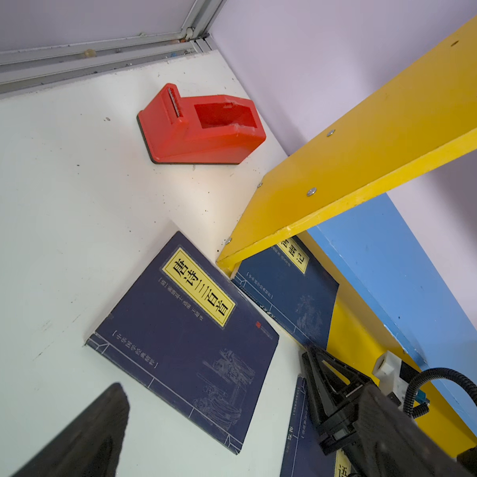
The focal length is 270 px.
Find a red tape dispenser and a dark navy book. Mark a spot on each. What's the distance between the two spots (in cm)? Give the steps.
Red tape dispenser: pixel (197, 130), depth: about 31.4 cm
Dark navy book: pixel (184, 333), depth: about 28.3 cm
Difference across the image: about 21.4 cm
Depth difference = 31.4 - 28.3 = 3.1 cm
Straight-line distance = sqrt(difference across the image^2 + depth difference^2) = sqrt(21.4^2 + 3.1^2) = 21.6 cm
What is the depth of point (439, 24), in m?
0.38
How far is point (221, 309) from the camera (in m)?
0.32
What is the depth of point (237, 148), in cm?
37.8
